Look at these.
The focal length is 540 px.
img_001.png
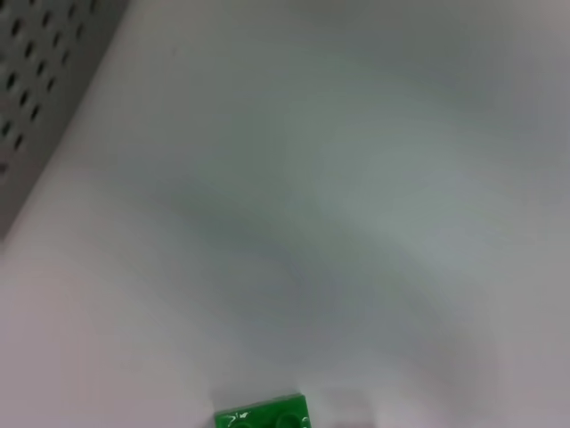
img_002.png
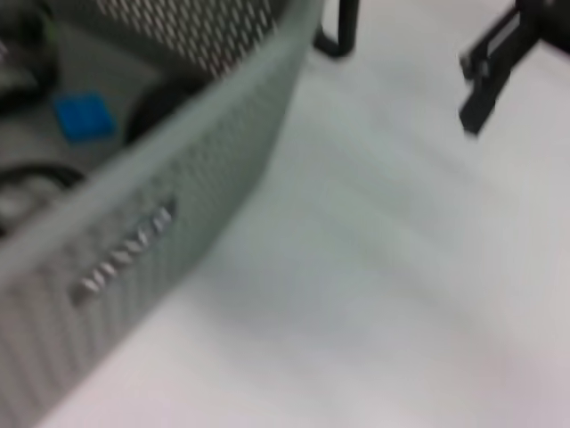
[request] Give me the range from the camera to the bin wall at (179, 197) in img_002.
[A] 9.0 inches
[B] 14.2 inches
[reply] [A]
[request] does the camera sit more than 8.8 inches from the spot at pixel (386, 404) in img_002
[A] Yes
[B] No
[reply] [A]
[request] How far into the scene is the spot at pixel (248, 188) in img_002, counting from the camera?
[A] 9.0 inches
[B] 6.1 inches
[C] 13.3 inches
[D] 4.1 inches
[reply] [C]
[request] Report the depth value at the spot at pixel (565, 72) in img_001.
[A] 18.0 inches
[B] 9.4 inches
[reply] [B]
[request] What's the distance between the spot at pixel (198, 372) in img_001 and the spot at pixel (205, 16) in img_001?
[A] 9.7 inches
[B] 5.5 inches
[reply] [B]
